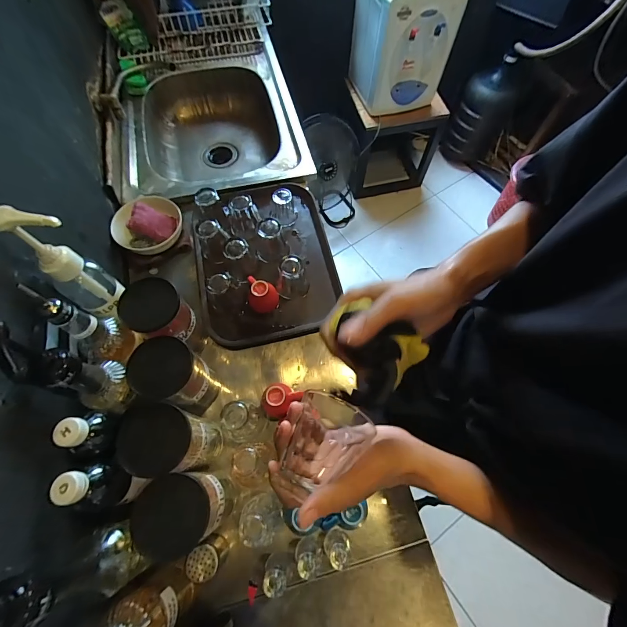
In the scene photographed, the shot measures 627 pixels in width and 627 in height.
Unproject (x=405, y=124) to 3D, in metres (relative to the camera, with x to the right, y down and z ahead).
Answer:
(0.428, -0.886, 1.510)

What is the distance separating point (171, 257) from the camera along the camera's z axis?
2.454 feet

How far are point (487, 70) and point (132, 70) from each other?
151.8 centimetres

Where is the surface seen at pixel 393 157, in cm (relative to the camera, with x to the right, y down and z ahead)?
(44.2, -86.4, 179.3)

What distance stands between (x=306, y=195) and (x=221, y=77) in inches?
23.48

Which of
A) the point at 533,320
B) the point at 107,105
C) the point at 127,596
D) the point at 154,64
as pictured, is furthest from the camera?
the point at 154,64

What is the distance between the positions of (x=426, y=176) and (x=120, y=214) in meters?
1.658

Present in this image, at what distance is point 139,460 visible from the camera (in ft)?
1.368

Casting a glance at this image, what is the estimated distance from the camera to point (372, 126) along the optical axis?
146.9 centimetres

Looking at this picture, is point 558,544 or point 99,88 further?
point 99,88

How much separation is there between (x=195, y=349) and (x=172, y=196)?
40.5 centimetres

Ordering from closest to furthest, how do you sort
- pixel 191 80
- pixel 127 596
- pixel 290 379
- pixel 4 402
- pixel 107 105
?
pixel 4 402, pixel 127 596, pixel 290 379, pixel 107 105, pixel 191 80

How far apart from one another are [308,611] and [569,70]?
6.859ft

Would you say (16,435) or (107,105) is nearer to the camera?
(16,435)

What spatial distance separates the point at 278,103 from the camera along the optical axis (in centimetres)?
95.2

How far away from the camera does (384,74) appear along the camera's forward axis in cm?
139.1

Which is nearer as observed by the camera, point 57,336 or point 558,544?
point 558,544

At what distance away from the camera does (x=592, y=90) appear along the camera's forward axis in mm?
1468

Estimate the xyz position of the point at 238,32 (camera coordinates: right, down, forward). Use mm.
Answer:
(-245, -920, 1056)

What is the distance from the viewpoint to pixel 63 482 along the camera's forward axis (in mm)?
359

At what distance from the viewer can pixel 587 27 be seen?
43.43 inches

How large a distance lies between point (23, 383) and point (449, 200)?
199.3 cm

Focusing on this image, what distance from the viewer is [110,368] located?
47.0 centimetres
